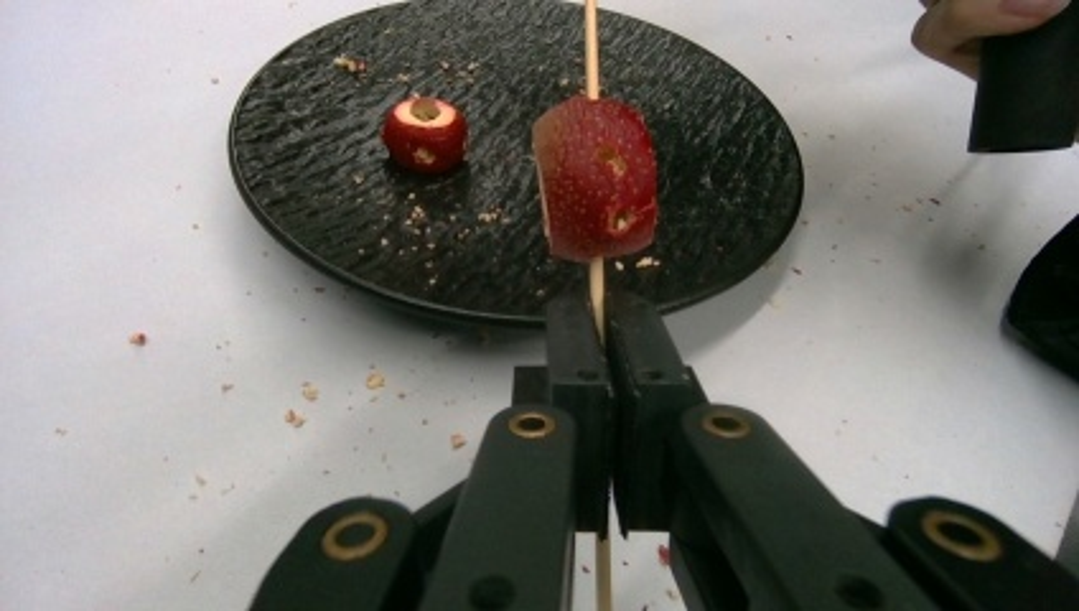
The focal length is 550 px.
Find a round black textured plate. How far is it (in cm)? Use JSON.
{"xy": [428, 240], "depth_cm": 17.3}
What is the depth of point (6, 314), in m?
0.158
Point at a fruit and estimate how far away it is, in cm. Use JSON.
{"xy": [589, 133], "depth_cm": 8.1}
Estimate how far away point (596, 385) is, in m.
0.077
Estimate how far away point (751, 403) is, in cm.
16.1
